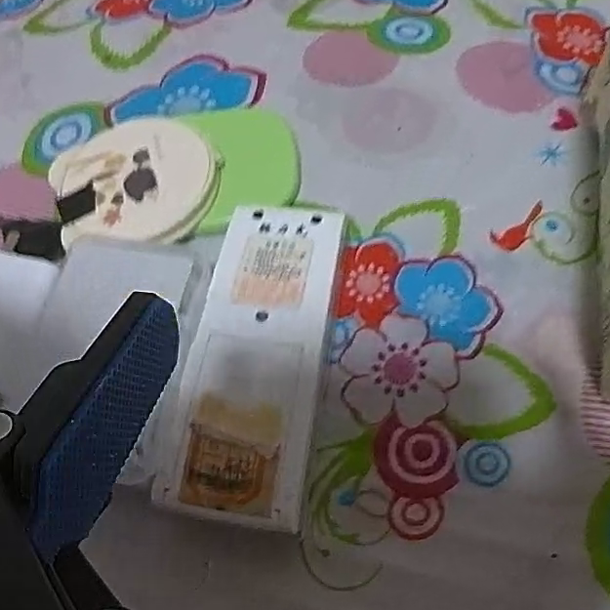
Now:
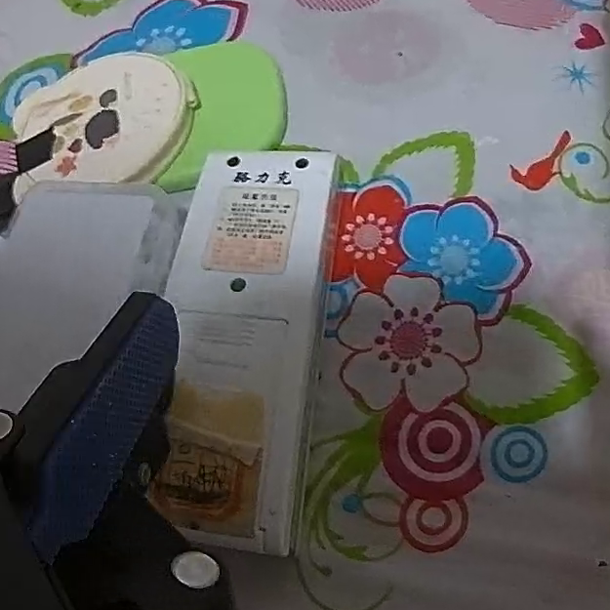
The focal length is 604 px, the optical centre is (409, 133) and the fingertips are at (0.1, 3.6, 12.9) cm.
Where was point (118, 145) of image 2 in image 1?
[156, 200]
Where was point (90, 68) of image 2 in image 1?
[122, 129]
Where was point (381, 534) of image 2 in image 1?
[371, 524]
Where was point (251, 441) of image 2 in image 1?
[270, 441]
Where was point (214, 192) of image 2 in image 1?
[241, 239]
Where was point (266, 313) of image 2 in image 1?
[285, 340]
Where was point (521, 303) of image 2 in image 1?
[494, 342]
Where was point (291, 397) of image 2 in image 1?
[304, 409]
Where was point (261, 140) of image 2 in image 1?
[279, 196]
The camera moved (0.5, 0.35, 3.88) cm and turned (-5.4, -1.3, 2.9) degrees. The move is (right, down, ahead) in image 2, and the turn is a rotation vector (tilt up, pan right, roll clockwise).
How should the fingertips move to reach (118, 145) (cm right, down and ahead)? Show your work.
Same point in image 1: (156, 200)
Lens distortion: too large to triangulate
Depth ≈ 19.6 cm
Right of the camera ≈ -10.3 cm
Down from the camera ≈ 0.4 cm
From the fingertips = (right, down, depth) - fingertips = (-10.3, 0.4, 19.6) - (0.1, 3.6, 12.9) = (-10.4, -3.2, 6.7) cm
If I closed now, would that point be between the fingertips? no
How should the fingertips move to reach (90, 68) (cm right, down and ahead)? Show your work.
Same point in image 1: (122, 129)
Lens distortion: too large to triangulate
Depth ≈ 22.5 cm
Right of the camera ≈ -13.3 cm
Down from the camera ≈ -2.7 cm
From the fingertips = (right, down, depth) - fingertips = (-13.3, -2.7, 22.5) - (0.1, 3.6, 12.9) = (-13.4, -6.3, 9.6) cm
If I closed now, would that point be between the fingertips? no
